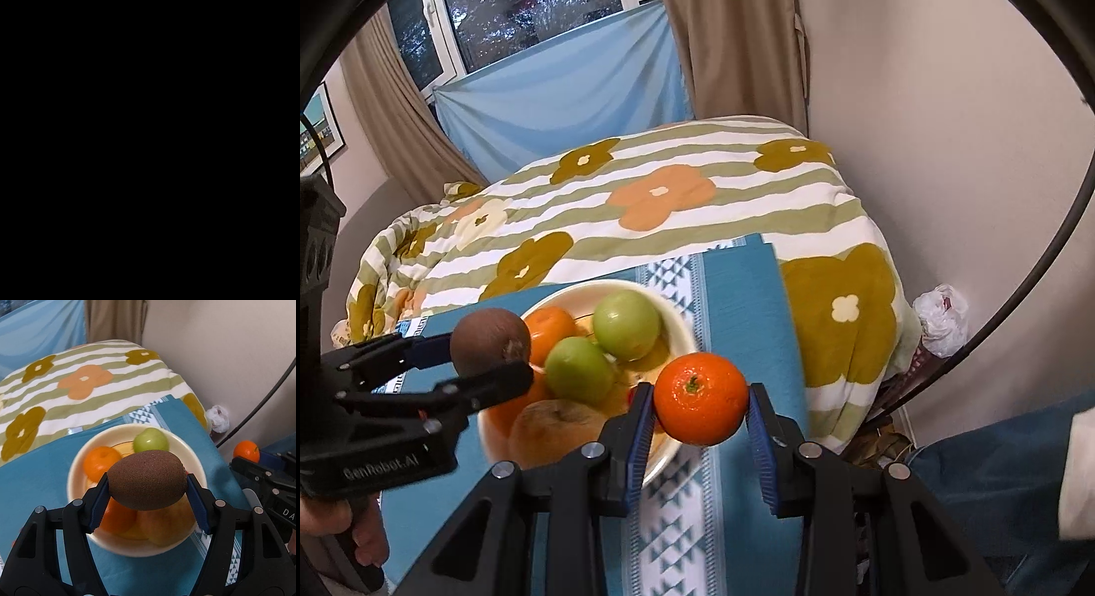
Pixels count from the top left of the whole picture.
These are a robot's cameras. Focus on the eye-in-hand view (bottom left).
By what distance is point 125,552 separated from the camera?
132 mm

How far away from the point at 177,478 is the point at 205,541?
16.2 cm

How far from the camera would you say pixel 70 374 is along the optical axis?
0.592 meters

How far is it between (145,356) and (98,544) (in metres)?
0.898

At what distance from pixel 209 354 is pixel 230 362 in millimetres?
148

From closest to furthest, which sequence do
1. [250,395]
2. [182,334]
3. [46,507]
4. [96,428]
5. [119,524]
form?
[119,524]
[46,507]
[96,428]
[250,395]
[182,334]

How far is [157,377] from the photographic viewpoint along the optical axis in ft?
2.030

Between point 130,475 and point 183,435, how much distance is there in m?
0.188

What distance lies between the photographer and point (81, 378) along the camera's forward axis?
1.917 feet

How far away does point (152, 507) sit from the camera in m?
0.100

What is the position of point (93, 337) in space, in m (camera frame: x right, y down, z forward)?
(-0.474, -0.934, 0.854)

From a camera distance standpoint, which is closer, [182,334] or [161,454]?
[161,454]

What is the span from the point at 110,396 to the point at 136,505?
1.786 feet

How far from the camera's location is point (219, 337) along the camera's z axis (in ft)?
1.611

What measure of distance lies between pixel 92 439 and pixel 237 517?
0.201m

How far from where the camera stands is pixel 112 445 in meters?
0.225

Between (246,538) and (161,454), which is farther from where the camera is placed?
(161,454)

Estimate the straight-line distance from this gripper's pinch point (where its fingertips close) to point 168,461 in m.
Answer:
0.038

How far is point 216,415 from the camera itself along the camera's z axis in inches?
27.79

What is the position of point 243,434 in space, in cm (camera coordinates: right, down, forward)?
(51.9, -6.3, 63.9)

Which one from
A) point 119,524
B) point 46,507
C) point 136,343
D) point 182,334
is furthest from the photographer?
point 136,343

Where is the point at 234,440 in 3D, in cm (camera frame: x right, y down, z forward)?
(49.9, -3.4, 70.7)

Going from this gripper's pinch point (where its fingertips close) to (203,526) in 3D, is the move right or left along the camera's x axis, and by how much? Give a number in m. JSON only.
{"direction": "right", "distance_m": 0.030}

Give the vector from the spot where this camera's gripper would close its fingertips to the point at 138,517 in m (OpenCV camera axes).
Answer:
(-0.012, 0.052, 0.014)

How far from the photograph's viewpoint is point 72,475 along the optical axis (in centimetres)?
17.1

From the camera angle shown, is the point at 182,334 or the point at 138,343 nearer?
the point at 182,334

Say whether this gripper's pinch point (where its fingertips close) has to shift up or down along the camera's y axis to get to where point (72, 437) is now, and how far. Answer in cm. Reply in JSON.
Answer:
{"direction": "up", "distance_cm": 4.6}
